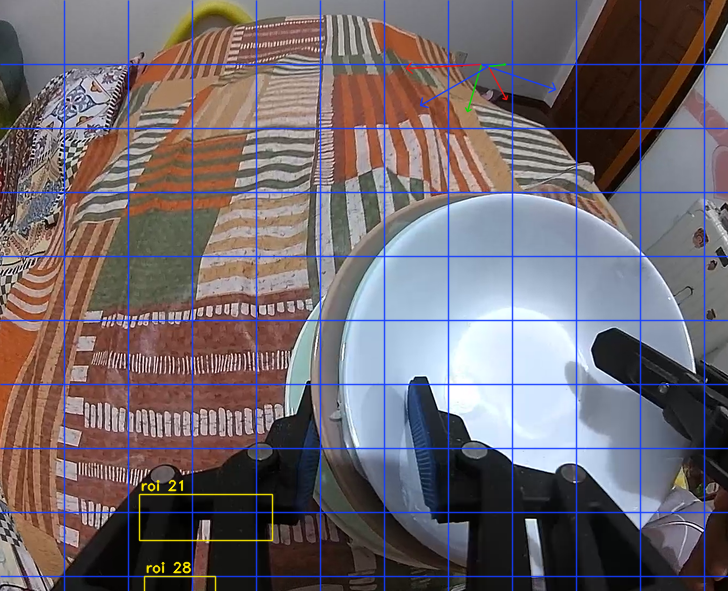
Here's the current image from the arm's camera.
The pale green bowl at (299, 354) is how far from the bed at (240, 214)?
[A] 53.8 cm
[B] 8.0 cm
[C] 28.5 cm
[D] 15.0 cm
[D]
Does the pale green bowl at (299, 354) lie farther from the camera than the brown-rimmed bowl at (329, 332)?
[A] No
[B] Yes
[B]
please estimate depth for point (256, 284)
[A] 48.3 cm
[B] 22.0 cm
[B]
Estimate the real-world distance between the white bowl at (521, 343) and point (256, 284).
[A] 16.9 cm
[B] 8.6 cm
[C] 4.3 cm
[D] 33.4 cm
[A]
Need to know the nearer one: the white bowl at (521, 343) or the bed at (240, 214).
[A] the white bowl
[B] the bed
[A]
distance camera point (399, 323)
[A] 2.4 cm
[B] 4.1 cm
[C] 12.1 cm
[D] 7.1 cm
[C]
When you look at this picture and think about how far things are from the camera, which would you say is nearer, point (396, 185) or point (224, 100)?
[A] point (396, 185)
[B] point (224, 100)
[A]
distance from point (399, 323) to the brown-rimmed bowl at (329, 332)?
2.8 cm
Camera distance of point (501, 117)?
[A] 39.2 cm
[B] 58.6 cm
[A]
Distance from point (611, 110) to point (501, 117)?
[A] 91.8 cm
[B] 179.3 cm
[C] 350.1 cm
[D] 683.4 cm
[B]
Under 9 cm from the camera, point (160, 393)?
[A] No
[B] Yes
[A]
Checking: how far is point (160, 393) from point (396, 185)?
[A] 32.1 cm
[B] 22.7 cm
[B]
